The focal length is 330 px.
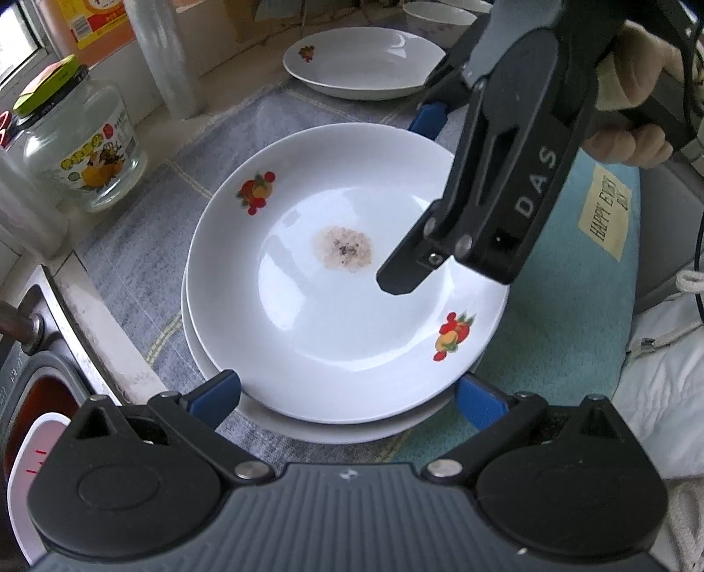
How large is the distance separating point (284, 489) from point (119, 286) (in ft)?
0.783

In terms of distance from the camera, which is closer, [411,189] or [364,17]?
[411,189]

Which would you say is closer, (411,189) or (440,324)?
(440,324)

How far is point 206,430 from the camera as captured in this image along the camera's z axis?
0.072 m

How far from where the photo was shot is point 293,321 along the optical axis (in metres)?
0.173

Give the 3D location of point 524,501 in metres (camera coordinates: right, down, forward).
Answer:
(0.032, 0.038, 0.045)

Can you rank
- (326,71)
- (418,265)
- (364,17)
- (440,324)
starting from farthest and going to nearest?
(364,17) > (326,71) > (440,324) > (418,265)

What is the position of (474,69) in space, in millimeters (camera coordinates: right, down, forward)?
(53, -96, 109)

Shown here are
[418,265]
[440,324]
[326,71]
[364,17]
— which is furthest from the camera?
[364,17]

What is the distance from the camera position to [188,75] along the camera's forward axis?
26.5 centimetres

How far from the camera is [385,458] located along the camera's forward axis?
0.165 meters

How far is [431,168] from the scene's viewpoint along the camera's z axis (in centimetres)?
18.3

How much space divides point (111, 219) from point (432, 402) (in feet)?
1.001

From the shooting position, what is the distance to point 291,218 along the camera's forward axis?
0.195 meters

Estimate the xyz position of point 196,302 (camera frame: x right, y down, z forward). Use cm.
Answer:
(-7.9, 0.4, 15.3)

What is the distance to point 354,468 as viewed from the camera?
61 millimetres

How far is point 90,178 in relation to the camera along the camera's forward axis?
213 mm

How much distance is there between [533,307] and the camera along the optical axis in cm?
20.1

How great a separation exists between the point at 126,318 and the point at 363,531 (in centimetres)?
23.5

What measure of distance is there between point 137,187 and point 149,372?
18.2 centimetres

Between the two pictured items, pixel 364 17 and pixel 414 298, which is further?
pixel 364 17

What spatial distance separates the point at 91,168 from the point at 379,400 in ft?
0.978

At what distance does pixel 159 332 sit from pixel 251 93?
0.915 feet
